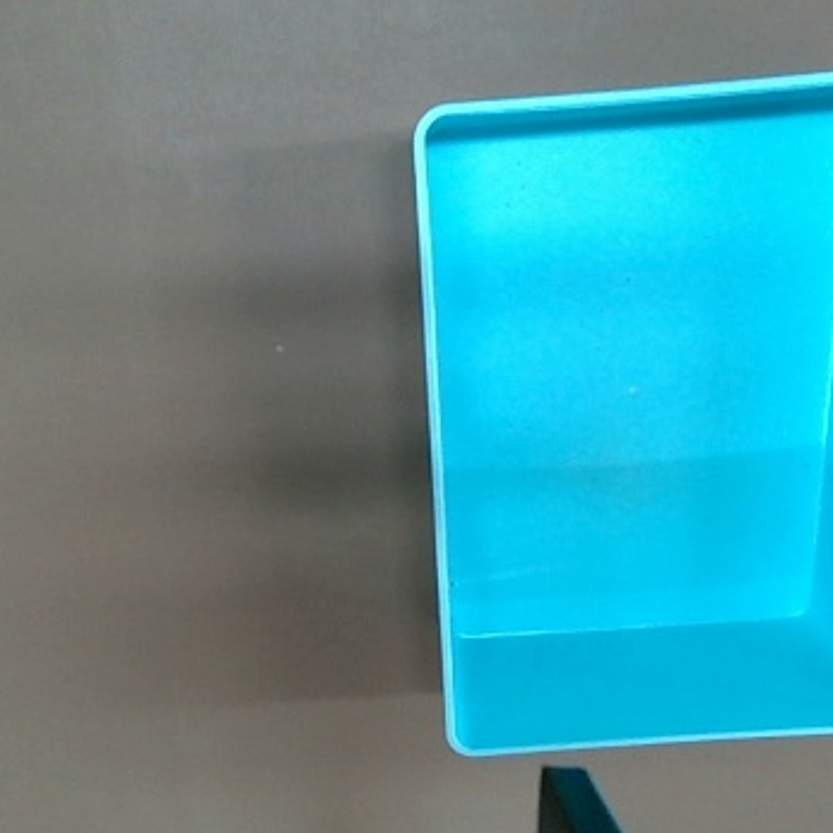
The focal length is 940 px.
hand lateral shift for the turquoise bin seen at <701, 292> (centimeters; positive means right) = 21.2
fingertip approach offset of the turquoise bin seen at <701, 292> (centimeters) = 35.0
